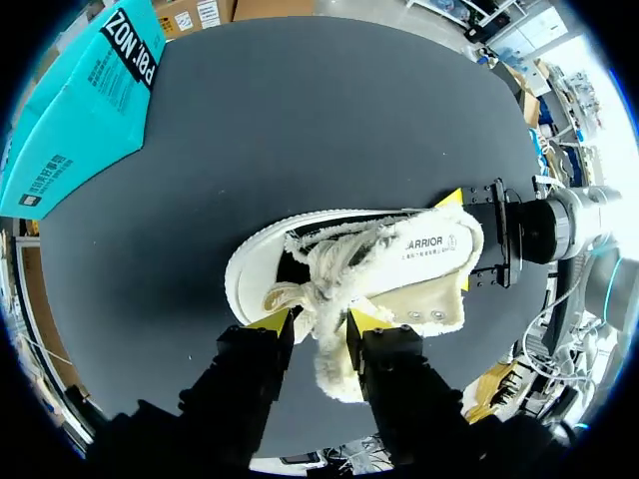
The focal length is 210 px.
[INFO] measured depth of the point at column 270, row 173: 8 in
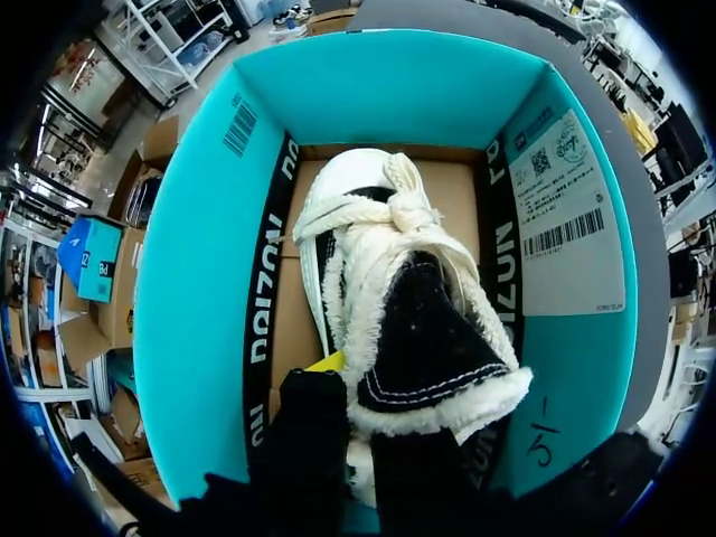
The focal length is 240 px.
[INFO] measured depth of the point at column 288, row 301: 8 in
